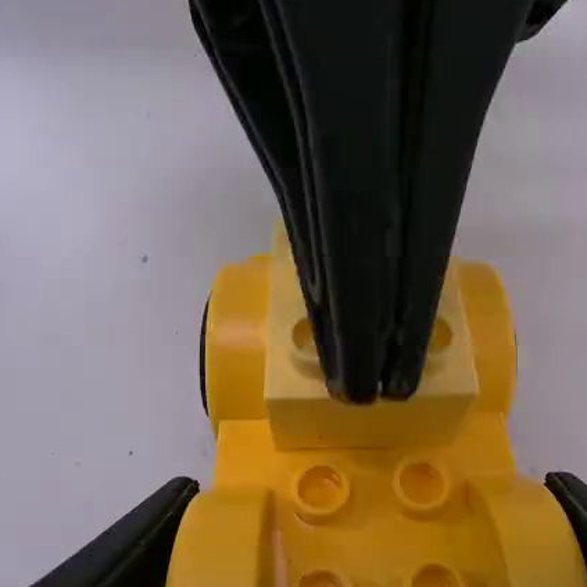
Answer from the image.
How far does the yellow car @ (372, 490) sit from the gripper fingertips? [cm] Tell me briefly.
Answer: 0.8 cm away.
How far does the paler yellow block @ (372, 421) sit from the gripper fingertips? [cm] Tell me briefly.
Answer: 1.9 cm away.
